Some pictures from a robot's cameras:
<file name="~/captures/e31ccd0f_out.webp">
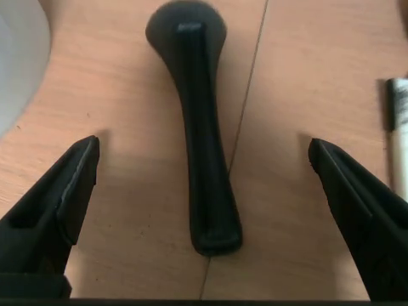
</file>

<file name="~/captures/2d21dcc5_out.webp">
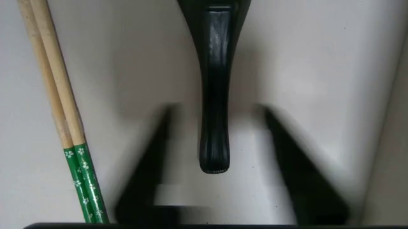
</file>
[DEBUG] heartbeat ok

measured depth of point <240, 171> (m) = 0.16
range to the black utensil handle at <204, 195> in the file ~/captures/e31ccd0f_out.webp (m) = 0.12
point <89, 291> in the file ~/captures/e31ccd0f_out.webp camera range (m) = 0.12
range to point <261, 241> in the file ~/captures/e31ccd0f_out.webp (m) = 0.13
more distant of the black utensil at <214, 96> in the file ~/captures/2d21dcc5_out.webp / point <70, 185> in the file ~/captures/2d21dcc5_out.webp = point <70, 185> in the file ~/captures/2d21dcc5_out.webp
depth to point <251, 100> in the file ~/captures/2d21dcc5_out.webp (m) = 0.14
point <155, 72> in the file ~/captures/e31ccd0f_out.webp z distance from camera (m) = 0.16
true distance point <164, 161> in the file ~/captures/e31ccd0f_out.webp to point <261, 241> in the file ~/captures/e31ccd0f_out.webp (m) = 0.06
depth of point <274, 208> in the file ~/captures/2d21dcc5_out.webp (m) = 0.17
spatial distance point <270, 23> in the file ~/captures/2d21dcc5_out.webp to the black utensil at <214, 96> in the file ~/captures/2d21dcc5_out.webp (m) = 0.06
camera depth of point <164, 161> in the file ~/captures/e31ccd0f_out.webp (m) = 0.15
